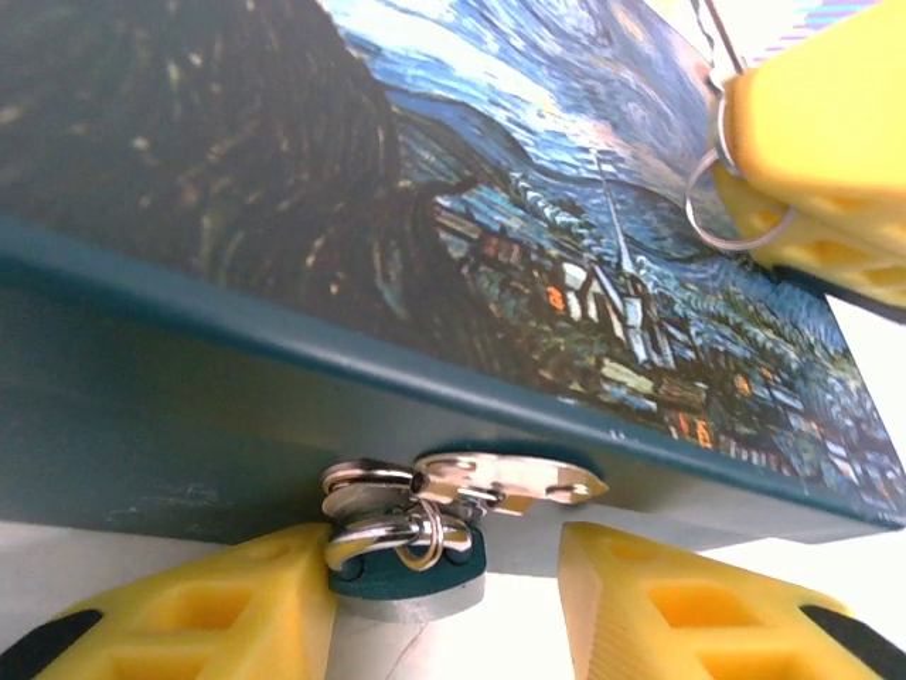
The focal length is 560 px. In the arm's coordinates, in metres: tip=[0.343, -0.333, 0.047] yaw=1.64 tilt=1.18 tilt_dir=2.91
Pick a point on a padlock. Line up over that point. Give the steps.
Padlock: pixel (401, 536)
Spot straight below the gripper: (449, 552)
Offset right in the picture: about -0.017 m
Offset up in the picture: about -0.004 m
Picture right, in the arm's axes = (cos(yaw), sin(yaw)) = (cos(1.64), sin(1.64)) = (-0.069, 0.998)
Picture up, in the arm's axes = (-sin(yaw), cos(yaw)) = (-0.998, -0.069)
Move = offset right * picture right + offset up * picture up = -0.017 * (-0.069, 0.998) + (-0.004) * (-0.998, -0.069) = (0.005, -0.017) m
Target = tip + move = (0.343, -0.333) + (0.005, -0.017) = (0.348, -0.350) m
Distance to move = sqrt(0.005^2 + (-0.017)^2) = 0.018 m
Lined up to begin with (within 0.02 m)? 0.018 < 0.02, so yes
